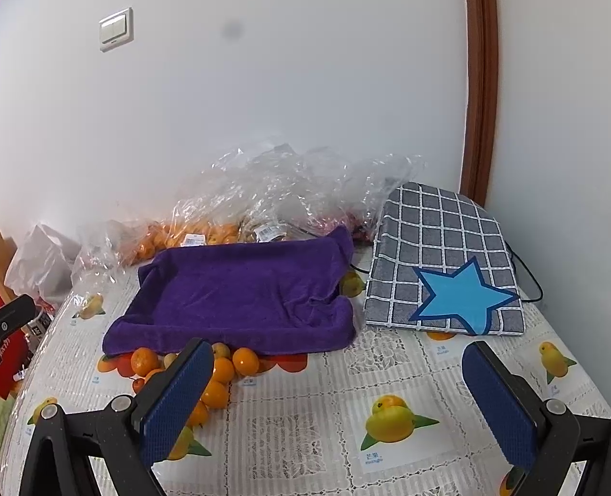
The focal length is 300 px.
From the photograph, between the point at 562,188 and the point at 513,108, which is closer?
the point at 562,188

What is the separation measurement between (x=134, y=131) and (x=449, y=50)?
0.731 meters

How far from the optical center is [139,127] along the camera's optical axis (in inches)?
21.75

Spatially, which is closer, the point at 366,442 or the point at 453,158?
the point at 366,442

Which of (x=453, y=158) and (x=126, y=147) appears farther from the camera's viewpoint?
(x=453, y=158)

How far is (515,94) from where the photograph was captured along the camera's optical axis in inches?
17.34

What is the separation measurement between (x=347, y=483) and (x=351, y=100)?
646 millimetres

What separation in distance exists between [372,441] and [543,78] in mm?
646

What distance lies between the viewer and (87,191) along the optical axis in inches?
23.98

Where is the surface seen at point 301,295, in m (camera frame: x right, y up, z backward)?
(-0.007, -0.073, -0.448)

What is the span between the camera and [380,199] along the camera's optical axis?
0.492 m

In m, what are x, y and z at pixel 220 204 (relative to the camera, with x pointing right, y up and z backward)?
(-0.182, 0.093, -0.607)

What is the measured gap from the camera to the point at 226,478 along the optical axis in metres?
0.224

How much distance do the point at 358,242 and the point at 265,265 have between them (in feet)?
0.606

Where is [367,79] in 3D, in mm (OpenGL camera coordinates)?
(121, 359, -544)

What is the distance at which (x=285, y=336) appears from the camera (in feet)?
1.155

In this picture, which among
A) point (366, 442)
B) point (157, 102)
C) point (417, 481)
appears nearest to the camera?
point (417, 481)

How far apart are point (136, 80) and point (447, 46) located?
69.4 centimetres

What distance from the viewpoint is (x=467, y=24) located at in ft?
1.507

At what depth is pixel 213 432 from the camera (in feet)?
0.894

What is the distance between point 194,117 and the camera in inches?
22.07

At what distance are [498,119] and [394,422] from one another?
0.642 metres

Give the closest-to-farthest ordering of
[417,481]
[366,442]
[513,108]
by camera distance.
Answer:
[417,481] < [366,442] < [513,108]
